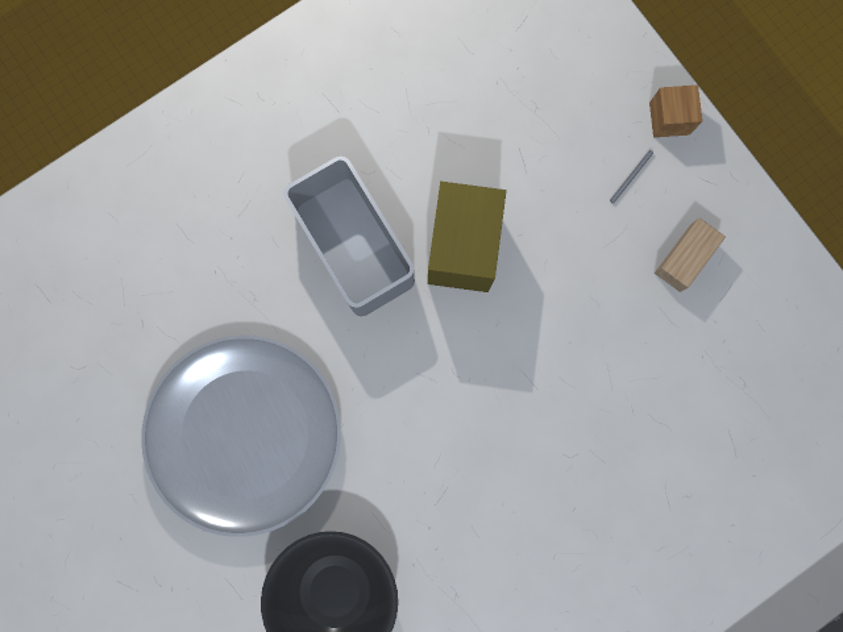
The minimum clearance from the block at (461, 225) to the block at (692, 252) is 6.0in.
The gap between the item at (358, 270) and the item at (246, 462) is 2.3in.
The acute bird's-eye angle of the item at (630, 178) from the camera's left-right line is 51°.
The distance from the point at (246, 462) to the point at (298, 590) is 4.8in.
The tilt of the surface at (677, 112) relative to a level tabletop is 0°.
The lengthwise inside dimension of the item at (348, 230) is 4.7in.
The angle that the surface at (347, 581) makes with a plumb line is 90°.
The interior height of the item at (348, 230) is 2.2in.
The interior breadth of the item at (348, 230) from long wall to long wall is 2.3in.
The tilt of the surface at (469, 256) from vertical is 90°.
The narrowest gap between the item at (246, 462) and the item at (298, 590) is 0.8in.
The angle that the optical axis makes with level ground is 83°.
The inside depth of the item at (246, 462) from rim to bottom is 0.6in.
